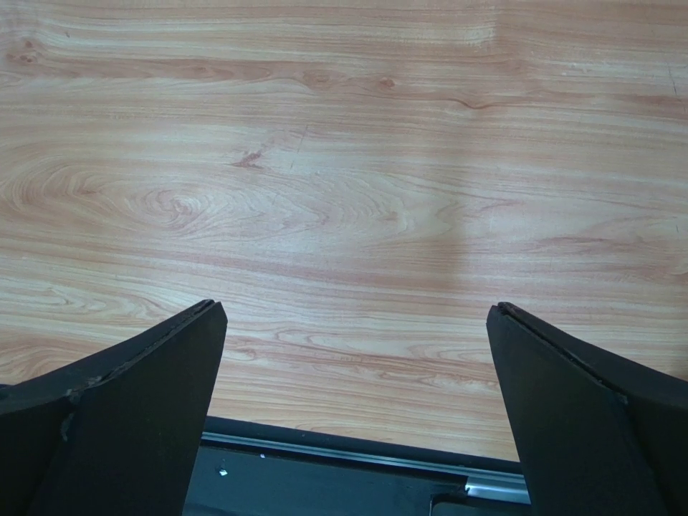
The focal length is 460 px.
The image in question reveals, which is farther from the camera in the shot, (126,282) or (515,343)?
(126,282)

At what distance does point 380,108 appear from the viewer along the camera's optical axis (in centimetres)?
31.4

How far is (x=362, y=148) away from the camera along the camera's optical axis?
32.0cm

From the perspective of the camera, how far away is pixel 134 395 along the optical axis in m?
0.09

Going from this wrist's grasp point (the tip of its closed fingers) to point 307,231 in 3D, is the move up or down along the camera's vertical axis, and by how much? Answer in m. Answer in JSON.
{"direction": "up", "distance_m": 0.036}

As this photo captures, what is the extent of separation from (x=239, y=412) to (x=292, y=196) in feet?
0.58

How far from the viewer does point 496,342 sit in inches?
5.51

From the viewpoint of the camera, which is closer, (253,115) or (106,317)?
(253,115)

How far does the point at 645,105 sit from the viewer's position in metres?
0.28

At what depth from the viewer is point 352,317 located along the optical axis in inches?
13.37

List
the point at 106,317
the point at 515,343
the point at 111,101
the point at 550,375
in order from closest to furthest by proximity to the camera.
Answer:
1. the point at 550,375
2. the point at 515,343
3. the point at 111,101
4. the point at 106,317

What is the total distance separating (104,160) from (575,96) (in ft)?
1.11

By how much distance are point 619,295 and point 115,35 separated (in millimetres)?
402

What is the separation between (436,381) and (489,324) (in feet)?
0.66

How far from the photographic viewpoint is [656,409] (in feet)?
0.21

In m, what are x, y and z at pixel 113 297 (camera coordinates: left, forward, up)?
(0.184, 0.373, -0.031)

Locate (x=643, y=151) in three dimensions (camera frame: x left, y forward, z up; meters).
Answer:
(-0.192, 0.288, 0.068)

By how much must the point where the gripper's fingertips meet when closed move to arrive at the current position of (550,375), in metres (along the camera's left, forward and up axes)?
(-0.042, -0.049, -0.009)

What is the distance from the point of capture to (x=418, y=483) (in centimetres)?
34.8

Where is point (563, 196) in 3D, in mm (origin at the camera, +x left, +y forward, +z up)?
(-146, 301, 41)

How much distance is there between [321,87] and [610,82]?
187mm

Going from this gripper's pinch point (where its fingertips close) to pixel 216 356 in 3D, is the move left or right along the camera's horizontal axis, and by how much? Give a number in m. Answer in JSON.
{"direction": "left", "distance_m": 0.043}

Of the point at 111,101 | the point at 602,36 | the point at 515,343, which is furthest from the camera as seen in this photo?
the point at 111,101

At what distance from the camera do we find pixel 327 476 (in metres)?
0.36

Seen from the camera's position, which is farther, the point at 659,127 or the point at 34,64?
the point at 34,64

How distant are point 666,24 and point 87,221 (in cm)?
42.6

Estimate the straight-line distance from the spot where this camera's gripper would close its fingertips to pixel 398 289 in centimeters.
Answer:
18.4
